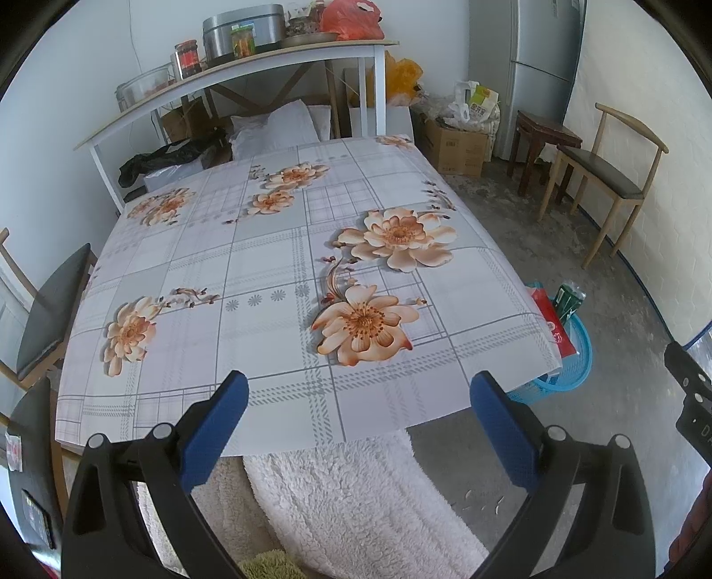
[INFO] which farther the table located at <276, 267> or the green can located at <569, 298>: the green can
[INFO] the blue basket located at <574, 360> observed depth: 478 mm
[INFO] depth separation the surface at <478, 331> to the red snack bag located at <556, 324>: 274 mm
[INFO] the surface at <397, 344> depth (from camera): 222 mm
